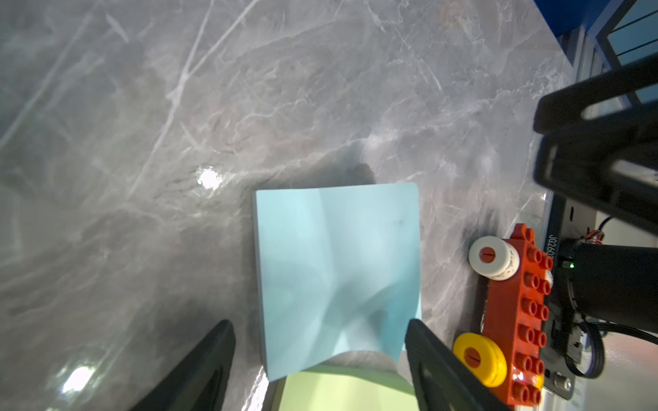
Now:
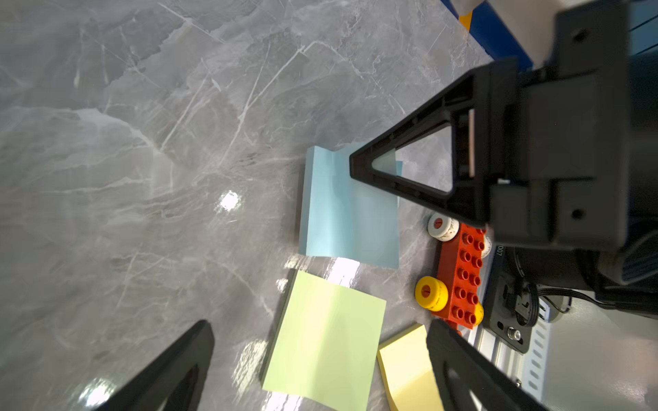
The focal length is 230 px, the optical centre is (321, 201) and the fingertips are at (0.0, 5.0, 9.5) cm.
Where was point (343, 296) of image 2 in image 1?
[361, 393]
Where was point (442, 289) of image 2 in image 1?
[499, 358]
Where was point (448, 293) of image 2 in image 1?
[506, 362]
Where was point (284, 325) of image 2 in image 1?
out of view
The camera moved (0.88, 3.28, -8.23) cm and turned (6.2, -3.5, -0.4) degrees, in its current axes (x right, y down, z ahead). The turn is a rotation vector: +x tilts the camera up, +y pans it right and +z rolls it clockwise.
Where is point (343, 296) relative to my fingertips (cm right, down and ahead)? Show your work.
In image 1: (361, 393)
Lens distortion: small
Without the rotation = (361, 393) rotated by (-6.2, 3.5, 0.4) degrees = (379, 443)
Shift in y = 443 - 296 = 147 px
Pixels from centre = 443 - 201 = 242 px
Depth = (focal length * move down - pixels from centre * move ahead) / shift = (230 * 3.28 - 242 * (-8.23)) / 147 = (754.4 - (-1991.66)) / 147 = 2746.06 / 147 = 18.7 cm
Right of the camera ≈ 1.7 cm
Down from the camera ≈ 7.2 cm
From the fingertips = (right, down, depth) - fingertips = (1.7, 7.2, 18.7) - (0.0, 5.0, 9.5) = (1.7, 2.2, 9.2) cm
Would closing now pinch that exact spot? no
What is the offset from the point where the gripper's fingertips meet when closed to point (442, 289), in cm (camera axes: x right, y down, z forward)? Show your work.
In image 1: (499, 358)
Lens distortion: small
Without the rotation = (499, 358) rotated by (-6.2, 3.5, 0.4) degrees = (539, 409)
Shift in y = 409 - 289 = 120 px
Pixels from centre = 409 - 201 = 208 px
Depth = (focal length * move down - pixels from centre * move ahead) / shift = (230 * 3.28 - 208 * (-8.23)) / 120 = (754.4 - (-1711.84)) / 120 = 2466.24 / 120 = 20.6 cm
Right of the camera ≈ 10.9 cm
Down from the camera ≈ 7.4 cm
From the fingertips = (right, down, depth) - fingertips = (10.9, 7.4, 20.6) - (0.0, 5.0, 9.5) = (10.9, 2.4, 11.1) cm
Would closing now pinch that exact spot? no
